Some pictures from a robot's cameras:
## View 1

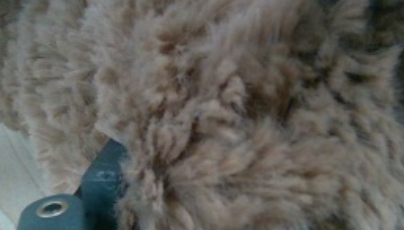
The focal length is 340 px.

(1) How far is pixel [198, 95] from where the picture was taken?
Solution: Approximately 7.2 centimetres.
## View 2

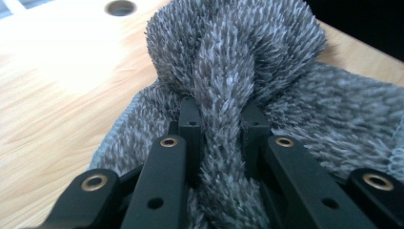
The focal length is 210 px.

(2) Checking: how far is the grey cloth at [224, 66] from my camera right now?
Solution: The camera is 9.0 centimetres from the grey cloth at [224, 66].
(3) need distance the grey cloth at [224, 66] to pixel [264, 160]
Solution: Roughly 4.2 centimetres.
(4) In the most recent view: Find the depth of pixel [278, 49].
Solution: Close to 9.6 centimetres.
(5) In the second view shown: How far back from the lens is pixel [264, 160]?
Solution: 7.9 centimetres or so.
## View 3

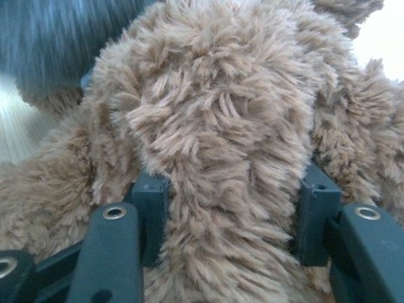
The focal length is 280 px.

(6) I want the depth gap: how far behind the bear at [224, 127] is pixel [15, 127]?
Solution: By about 14.9 centimetres.
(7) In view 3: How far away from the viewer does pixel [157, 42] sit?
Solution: Around 8.3 centimetres.
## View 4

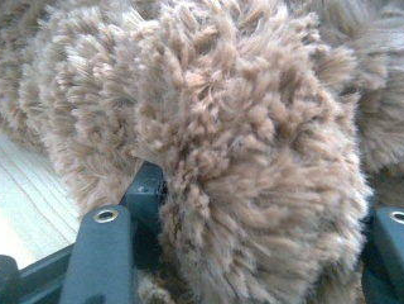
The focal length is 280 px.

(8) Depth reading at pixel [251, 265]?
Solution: Close to 6.6 centimetres.
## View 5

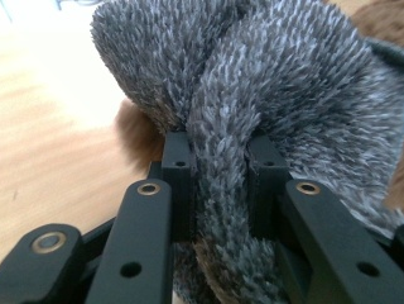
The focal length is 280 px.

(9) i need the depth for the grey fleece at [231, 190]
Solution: 8.3 centimetres or so.
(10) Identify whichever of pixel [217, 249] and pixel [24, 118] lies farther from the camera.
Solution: Probably pixel [24, 118].
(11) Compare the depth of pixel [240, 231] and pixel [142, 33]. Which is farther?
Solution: Pixel [142, 33], it's more distant.
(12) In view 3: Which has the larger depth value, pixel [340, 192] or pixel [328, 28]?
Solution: Pixel [328, 28] is the farther one.
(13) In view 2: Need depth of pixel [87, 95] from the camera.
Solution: Maybe 25.3 centimetres.
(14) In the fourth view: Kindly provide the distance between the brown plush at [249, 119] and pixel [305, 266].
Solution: Roughly 3.8 centimetres.
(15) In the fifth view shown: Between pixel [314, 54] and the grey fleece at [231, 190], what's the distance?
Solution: About 5.6 centimetres.
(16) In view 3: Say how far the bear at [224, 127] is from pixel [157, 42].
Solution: Straight line: 3.4 centimetres.
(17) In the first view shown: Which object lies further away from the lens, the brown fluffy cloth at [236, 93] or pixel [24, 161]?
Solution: It's pixel [24, 161].
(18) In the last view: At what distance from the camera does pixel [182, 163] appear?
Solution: 8.2 centimetres, roughly.
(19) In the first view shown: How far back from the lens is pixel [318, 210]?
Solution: The camera is 6.6 centimetres from pixel [318, 210].
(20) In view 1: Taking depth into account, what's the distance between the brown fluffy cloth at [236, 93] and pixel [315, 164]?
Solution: Estimated: 2.1 centimetres.
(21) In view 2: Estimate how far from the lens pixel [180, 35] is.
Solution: The camera is 10.3 centimetres from pixel [180, 35].
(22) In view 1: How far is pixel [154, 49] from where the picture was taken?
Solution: 7.7 centimetres.
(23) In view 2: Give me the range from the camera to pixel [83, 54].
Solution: 29.2 centimetres.
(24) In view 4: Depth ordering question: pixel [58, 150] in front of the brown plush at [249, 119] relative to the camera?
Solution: no
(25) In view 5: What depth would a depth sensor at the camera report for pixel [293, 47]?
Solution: 9.3 centimetres, roughly.
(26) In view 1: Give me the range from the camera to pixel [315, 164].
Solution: Its depth is about 6.7 centimetres.
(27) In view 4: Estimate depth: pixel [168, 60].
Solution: Its depth is about 7.3 centimetres.
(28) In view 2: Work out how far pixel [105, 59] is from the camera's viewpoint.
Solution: 28.9 centimetres.
